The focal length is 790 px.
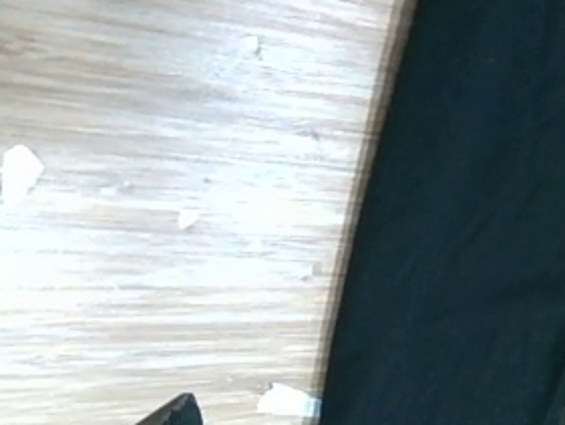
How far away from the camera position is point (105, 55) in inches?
8.52

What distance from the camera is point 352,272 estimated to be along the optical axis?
0.268 meters

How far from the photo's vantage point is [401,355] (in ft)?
0.941

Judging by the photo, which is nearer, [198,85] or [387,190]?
[198,85]

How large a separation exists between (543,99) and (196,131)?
12.0 cm

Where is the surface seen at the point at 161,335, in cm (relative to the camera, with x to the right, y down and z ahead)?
(-3.7, 3.9, 25.2)

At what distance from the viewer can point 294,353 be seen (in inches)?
10.81

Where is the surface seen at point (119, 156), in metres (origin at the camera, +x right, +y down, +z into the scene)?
(-0.043, -0.015, 0.227)

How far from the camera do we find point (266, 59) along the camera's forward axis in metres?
0.232

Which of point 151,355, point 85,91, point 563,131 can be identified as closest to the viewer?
point 85,91

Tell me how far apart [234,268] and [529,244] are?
11.6cm

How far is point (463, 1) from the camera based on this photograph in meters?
0.242

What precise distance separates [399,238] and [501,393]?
9.9 centimetres

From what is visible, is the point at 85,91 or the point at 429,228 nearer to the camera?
the point at 85,91

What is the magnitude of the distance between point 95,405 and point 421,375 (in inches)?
4.69

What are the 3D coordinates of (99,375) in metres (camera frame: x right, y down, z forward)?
(-0.056, 0.051, 0.250)

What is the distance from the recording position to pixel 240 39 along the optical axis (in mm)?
228

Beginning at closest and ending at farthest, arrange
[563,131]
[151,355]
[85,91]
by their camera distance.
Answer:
[85,91]
[151,355]
[563,131]

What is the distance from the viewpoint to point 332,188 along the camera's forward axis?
256 mm

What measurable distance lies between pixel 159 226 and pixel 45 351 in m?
0.050

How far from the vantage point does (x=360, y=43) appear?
0.241m

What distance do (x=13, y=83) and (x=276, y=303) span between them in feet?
0.338

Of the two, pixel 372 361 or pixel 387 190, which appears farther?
pixel 372 361
